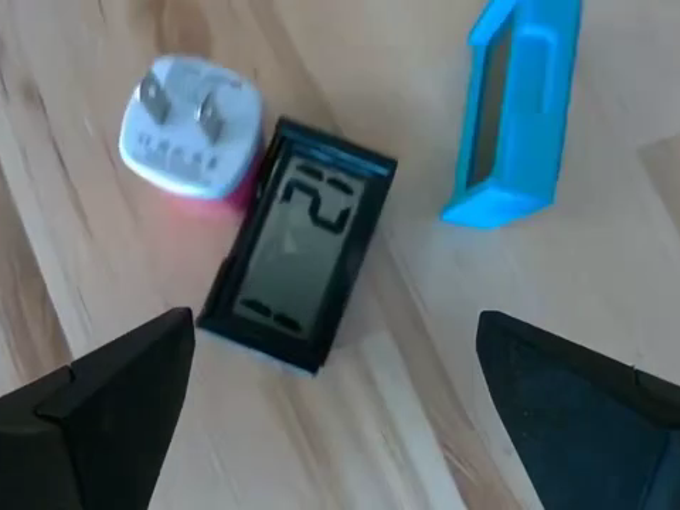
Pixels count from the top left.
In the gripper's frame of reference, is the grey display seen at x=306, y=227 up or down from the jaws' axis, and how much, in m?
Go 0.02 metres up.

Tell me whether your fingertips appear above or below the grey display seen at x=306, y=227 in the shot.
In the shot, the fingertips are below the grey display seen at x=306, y=227.

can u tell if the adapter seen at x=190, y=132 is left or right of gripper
Left, no doubt.

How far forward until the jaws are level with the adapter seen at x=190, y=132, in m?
Approximately 0.01 metres.

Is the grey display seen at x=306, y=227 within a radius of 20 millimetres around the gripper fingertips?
nope

